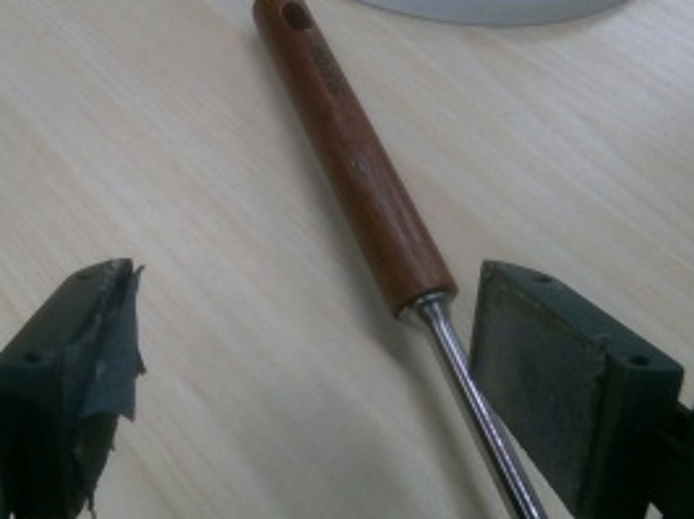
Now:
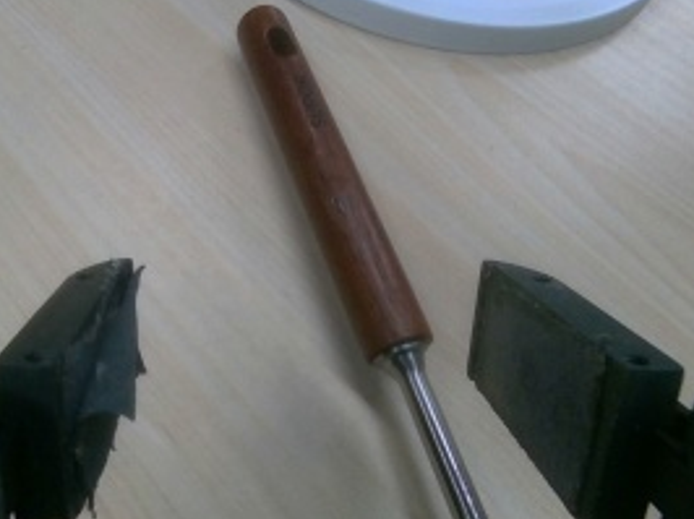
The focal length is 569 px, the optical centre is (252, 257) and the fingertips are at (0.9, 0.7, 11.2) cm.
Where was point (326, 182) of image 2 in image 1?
[346, 145]
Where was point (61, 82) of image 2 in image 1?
[83, 64]
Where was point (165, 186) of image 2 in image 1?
[188, 158]
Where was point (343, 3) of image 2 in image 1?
out of view
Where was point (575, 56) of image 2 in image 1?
[588, 24]
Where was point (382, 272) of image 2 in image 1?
[404, 228]
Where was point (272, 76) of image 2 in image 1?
[288, 50]
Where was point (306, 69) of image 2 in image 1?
[321, 40]
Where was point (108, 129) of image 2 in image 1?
[130, 106]
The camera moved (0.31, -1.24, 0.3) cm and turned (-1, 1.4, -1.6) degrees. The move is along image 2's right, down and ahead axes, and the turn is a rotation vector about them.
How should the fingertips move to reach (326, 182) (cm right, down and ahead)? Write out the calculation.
Match in image 1: (346, 145)
Lens distortion: small
With the camera's turn undone = (346, 145) rotated by (1, -1.4, 1.6) degrees = (335, 138)
Shift in y = 138 - 182 = -44 px
Pixels from centre = 138 - 257 = -119 px
Depth = (focal length * move down - pixels from centre * move ahead) / shift = (569 * (-1.24) - (-119) * 0.3) / (-44) = (-705.56 - (-35.7)) / (-44) = -669.86 / (-44) = 15.2 cm
Right of the camera = (x - centre x) * depth / focal length = (326 - 252) * 15.2 / 569 = 2.0 cm
Down from the camera = (y - centre y) * depth / focal length = (182 - 257) * 15.2 / 569 = -2.0 cm
From the fingertips = (right, down, depth) - fingertips = (2.0, -2.0, 15.2) - (0.9, 0.7, 11.2) = (1.1, -2.7, 4.0) cm
Would the fingertips close on that exact spot? no
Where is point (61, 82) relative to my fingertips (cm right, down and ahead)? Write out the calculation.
Match in image 1: (83, 64)
Lens distortion: small
With the camera's turn undone = (83, 64) rotated by (1, -1.4, 1.6) degrees = (72, 46)
Shift in y = 46 - 82 = -36 px
Pixels from centre = 46 - 257 = -211 px
Depth = (focal length * move down - pixels from centre * move ahead) / shift = (569 * (-1.24) - (-211) * 0.3) / (-36) = (-705.56 - (-63.3)) / (-36) = -642.26 / (-36) = 17.8 cm
Right of the camera = (x - centre x) * depth / focal length = (61 - 252) * 17.8 / 569 = -6.0 cm
Down from the camera = (y - centre y) * depth / focal length = (82 - 257) * 17.8 / 569 = -5.5 cm
From the fingertips = (right, down, depth) - fingertips = (-6.0, -5.5, 17.8) - (0.9, 0.7, 11.2) = (-6.9, -6.2, 6.6) cm
Would the fingertips close on that exact spot? no
